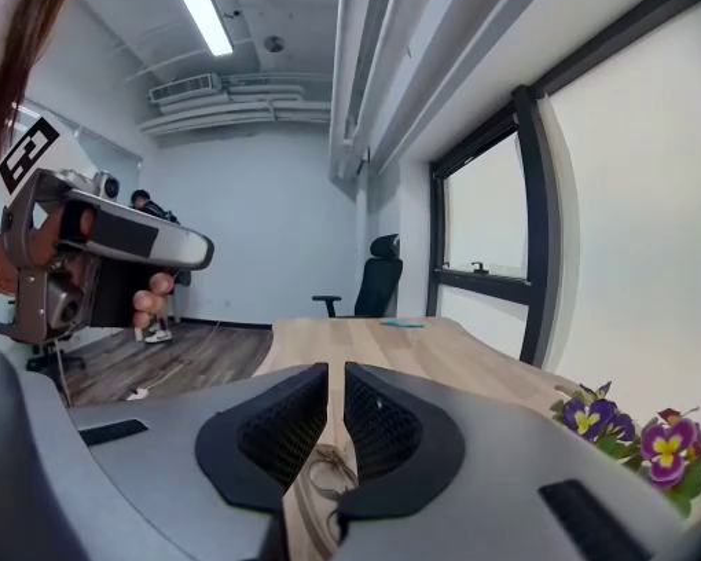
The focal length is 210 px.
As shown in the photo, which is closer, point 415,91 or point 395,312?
point 415,91

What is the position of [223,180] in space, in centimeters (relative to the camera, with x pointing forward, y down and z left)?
(225.8, -130.8, 166.6)

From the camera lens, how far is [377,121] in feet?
3.945

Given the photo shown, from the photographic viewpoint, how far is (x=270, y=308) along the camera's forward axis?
254.3 centimetres

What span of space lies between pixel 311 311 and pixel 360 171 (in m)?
1.772

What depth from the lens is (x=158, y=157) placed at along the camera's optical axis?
201.8cm

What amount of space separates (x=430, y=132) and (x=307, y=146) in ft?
6.185

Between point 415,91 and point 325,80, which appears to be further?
point 325,80

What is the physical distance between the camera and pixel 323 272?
2.571 metres

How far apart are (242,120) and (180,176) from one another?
1201 millimetres

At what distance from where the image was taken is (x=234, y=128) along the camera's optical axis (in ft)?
7.161

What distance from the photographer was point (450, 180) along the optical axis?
1.342m

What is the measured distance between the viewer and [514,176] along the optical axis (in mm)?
796

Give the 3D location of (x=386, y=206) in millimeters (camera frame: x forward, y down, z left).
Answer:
(1888, -690, -353)

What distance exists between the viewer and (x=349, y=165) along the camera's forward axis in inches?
79.80

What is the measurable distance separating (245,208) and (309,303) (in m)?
1.482
